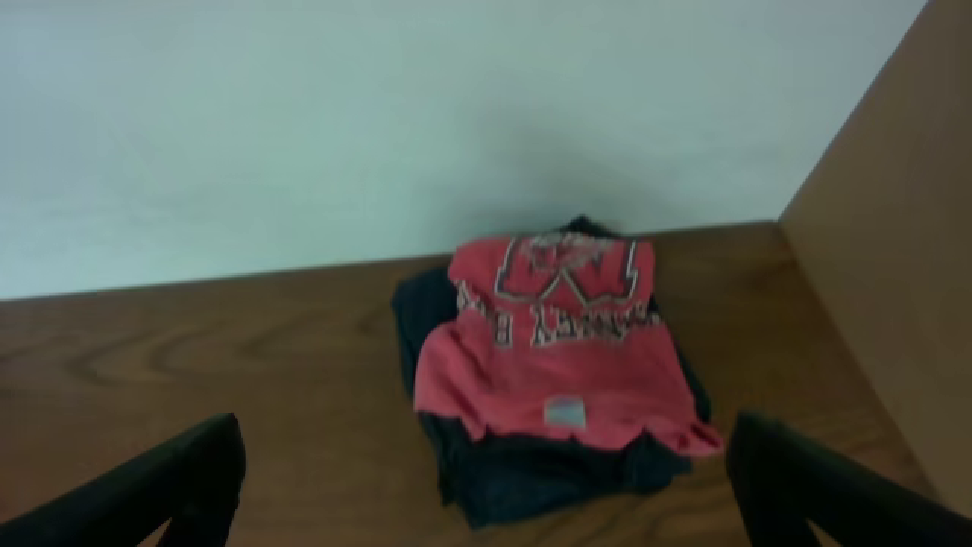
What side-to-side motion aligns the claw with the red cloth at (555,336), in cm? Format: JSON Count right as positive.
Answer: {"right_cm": 6.4}
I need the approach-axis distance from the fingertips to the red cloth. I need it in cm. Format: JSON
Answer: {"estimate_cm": 31.1}
